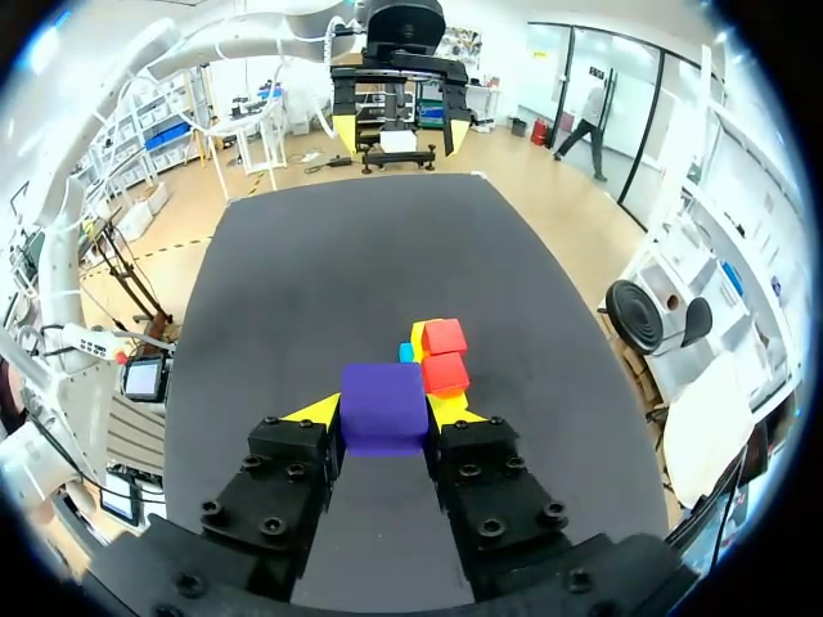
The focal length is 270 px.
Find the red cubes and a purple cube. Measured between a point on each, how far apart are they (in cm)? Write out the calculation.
Red cubes: at (446, 370), depth: about 19.9 cm
Purple cube: at (383, 400), depth: about 8.6 cm
Offset in the image plane: about 4.9 cm
Depth offset = 19.9 - 8.6 = 11.3 cm
Straight-line distance = sqrt(offset in the image plane^2 + depth offset^2) = sqrt(4.9^2 + 11.3^2) = 12.3 cm
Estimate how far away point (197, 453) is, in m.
0.23
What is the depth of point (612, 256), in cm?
173.2
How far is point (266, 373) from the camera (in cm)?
31.0
